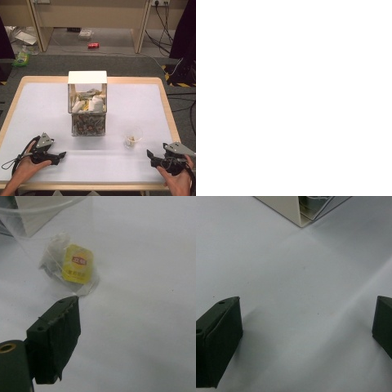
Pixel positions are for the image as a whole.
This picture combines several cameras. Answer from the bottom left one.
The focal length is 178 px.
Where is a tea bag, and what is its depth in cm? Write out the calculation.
Location: (75, 265)
Endpoints: (58, 281), (83, 247)
Size in pixels = √((83 - 58)² + (281 - 247)²) = 42 px
Actual size ≈ 3.8 cm
Distance from the camera = focal length × actual size / size in pixels = 178 × 3.8 / 42 = 16.1 cm
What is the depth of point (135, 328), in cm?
15.5
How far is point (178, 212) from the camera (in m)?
0.27
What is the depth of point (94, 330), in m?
0.15
